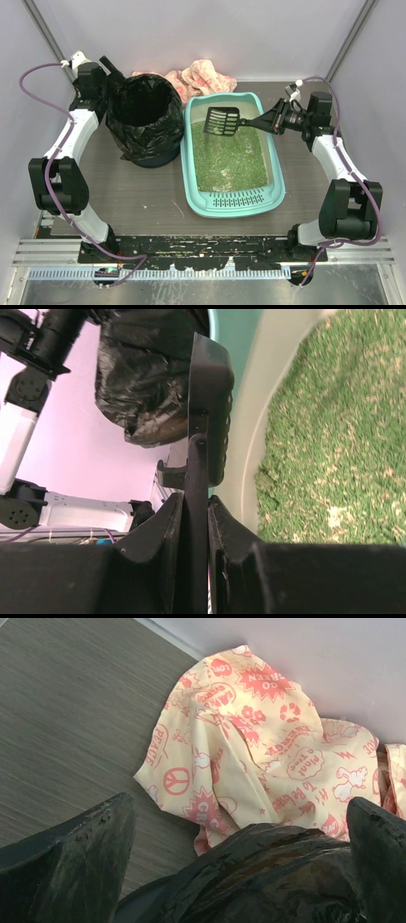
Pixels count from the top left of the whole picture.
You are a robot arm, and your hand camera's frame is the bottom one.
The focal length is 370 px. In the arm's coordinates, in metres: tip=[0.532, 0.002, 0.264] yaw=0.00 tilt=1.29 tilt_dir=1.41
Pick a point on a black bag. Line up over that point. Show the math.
Black bag: at (268, 894)
Where the gripper would land: (124, 859)
Error right in the image ≈ 0.012 m
Error up in the image ≈ -0.034 m
Image right, in the arm's axes = (cos(yaw), sin(yaw)) = (cos(0.00), sin(0.00)) = (1.000, 0.000)
Image up, in the arm's axes = (-sin(yaw), cos(yaw)) = (0.000, 1.000)
Move = error right × image right + error up × image up = 0.012 × (1.000, 0.000) + (-0.034) × (0.000, 1.000) = (0.012, -0.034) m
New position = tip + move = (0.532, 0.002) + (0.012, -0.034) = (0.544, -0.032) m
Length of the move = √(0.012² + (-0.034)²) = 0.036 m
Lined up to begin with (within 0.02 m)? 0.036 ≥ 0.02, so no
